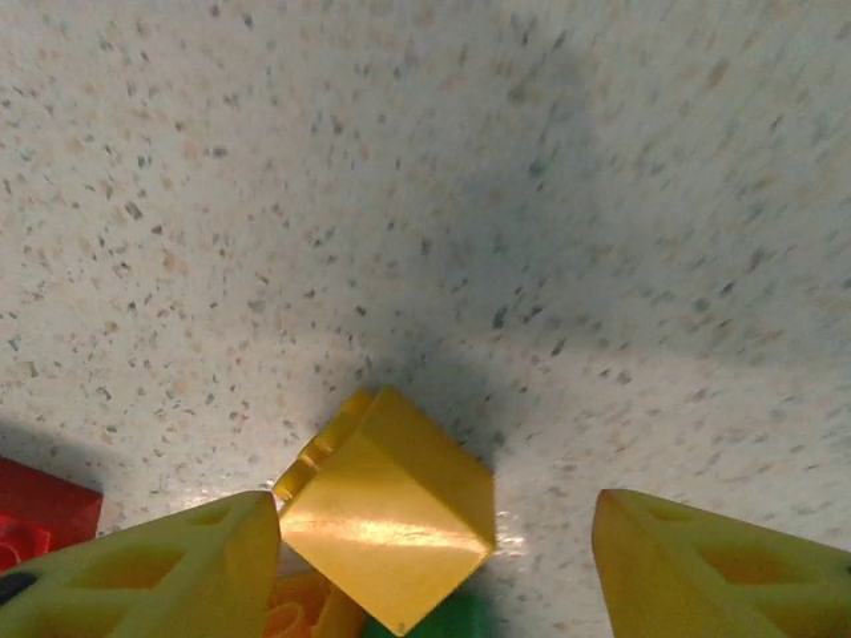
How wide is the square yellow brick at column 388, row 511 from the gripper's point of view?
Approximately 45 mm

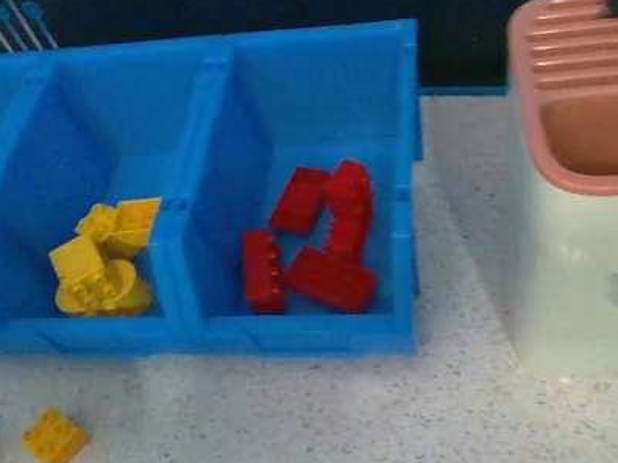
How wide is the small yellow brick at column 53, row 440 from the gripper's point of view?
Approximately 35 mm

